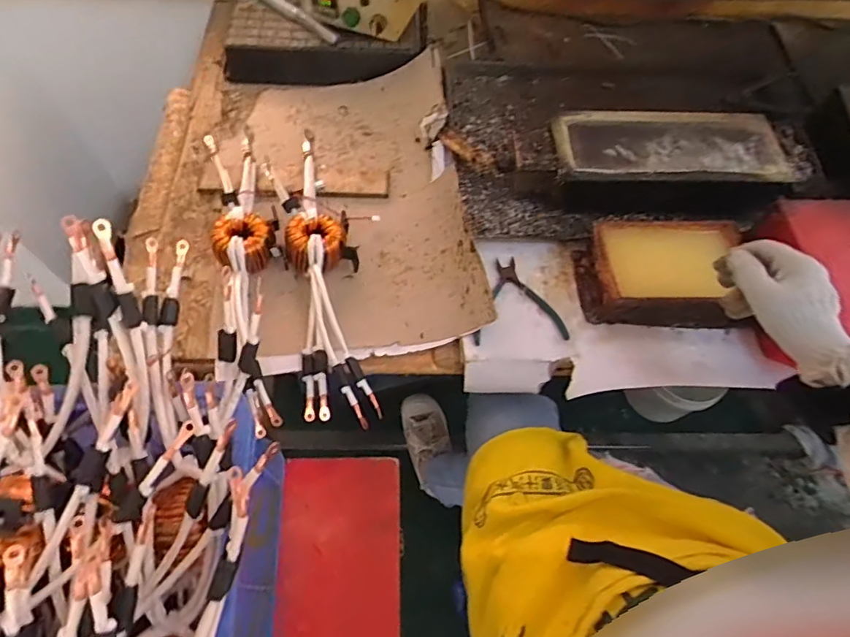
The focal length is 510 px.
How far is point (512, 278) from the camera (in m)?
0.71
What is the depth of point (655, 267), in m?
0.67
